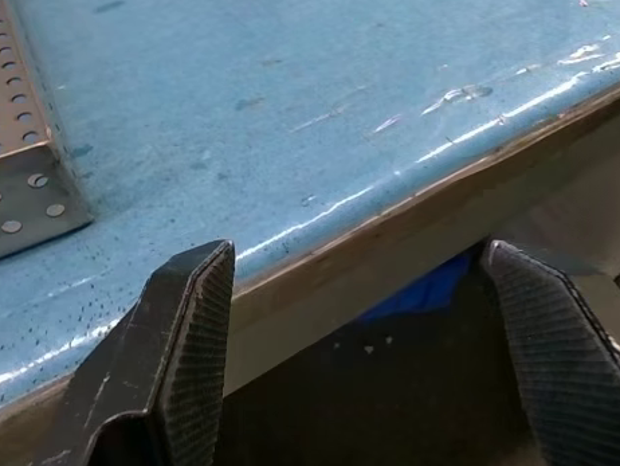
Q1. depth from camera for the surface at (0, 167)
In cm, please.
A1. approx. 15.8 centimeters

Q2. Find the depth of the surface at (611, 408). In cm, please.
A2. approx. 6.7 centimeters

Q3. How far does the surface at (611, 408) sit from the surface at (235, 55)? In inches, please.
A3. approx. 9.4 inches

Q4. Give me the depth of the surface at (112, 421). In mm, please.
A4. approx. 61 millimeters

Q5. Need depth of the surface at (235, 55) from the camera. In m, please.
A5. approx. 0.264 meters

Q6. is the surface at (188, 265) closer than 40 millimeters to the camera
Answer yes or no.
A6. no

